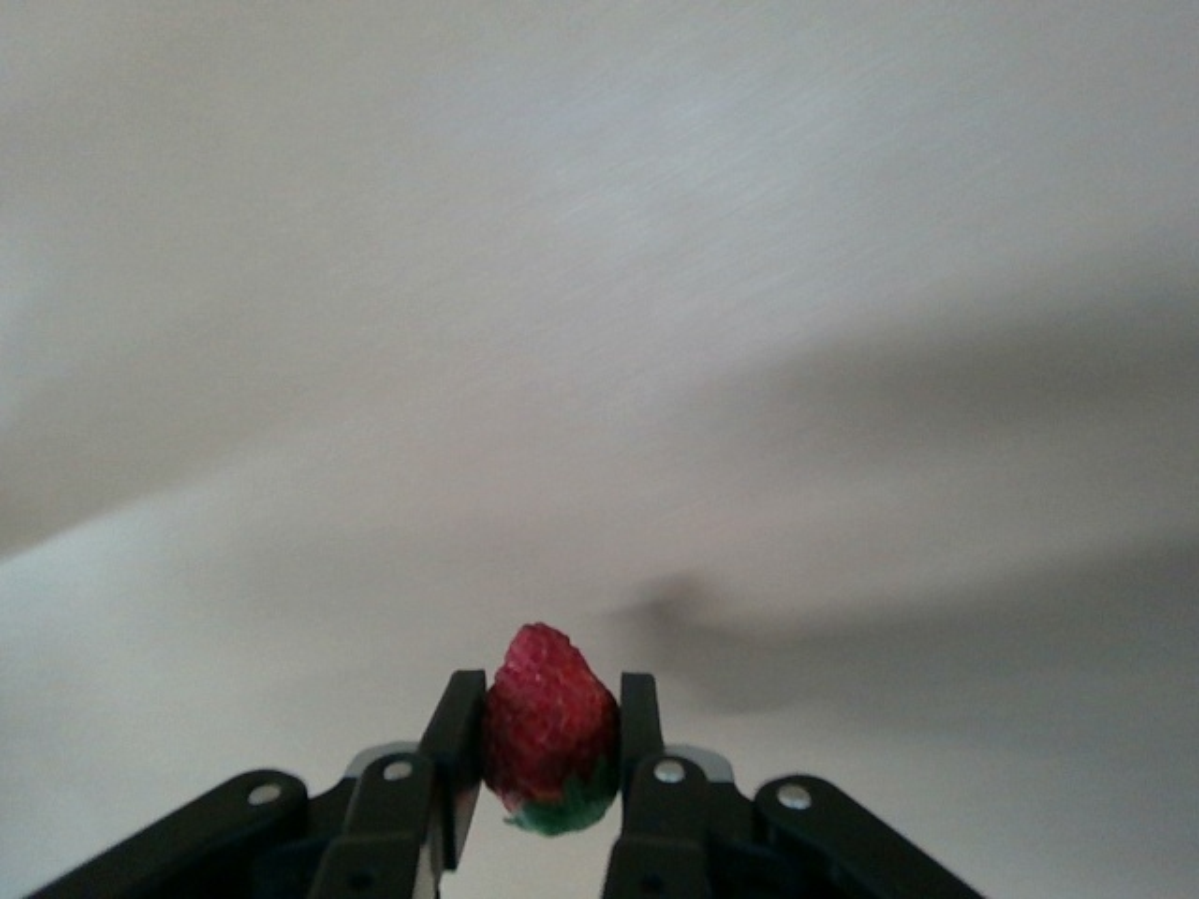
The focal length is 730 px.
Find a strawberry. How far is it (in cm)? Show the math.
Location: (551, 716)
Endpoints: (550, 628), (550, 834)
Span in the image = 834 − 628 = 206 px
Physical span ≈ 3.9 cm
Depth = focal length × physical span ÷ span in the image = 730 × 3.9 ÷ 206 = 13.8 cm
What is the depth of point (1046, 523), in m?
0.156
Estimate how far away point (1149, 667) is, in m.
0.155
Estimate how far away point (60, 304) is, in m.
0.255
